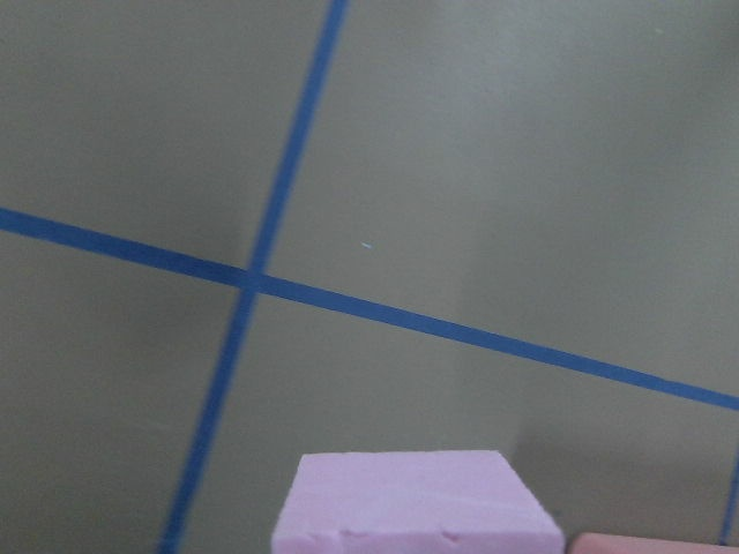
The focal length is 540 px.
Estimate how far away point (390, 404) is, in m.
0.31
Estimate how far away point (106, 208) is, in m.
0.26
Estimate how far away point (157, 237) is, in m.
0.27
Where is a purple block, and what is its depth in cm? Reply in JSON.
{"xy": [358, 502], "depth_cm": 11.4}
